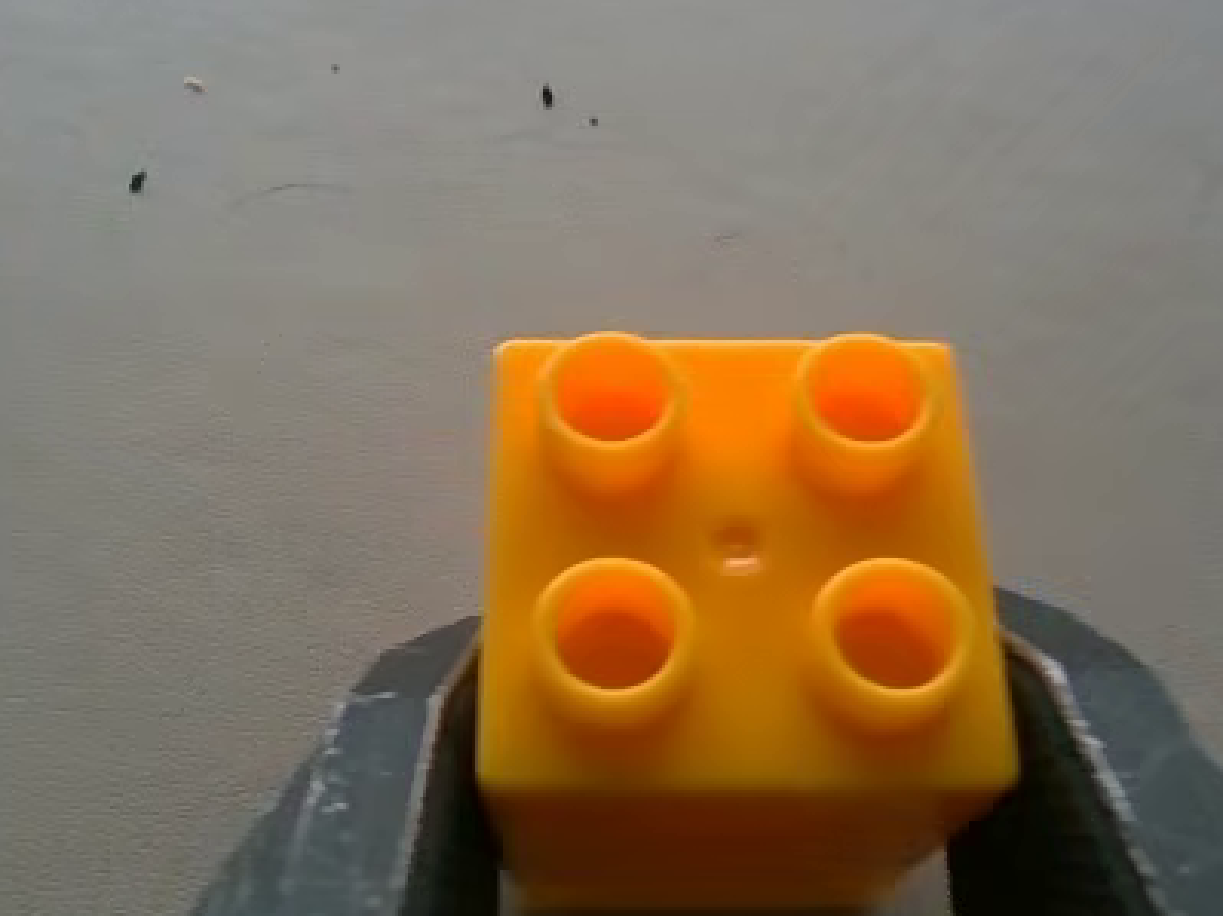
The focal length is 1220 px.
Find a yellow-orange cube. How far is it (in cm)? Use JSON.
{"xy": [746, 690], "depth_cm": 7.7}
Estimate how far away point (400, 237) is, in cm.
13.6
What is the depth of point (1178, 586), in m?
0.118
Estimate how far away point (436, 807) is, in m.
0.074
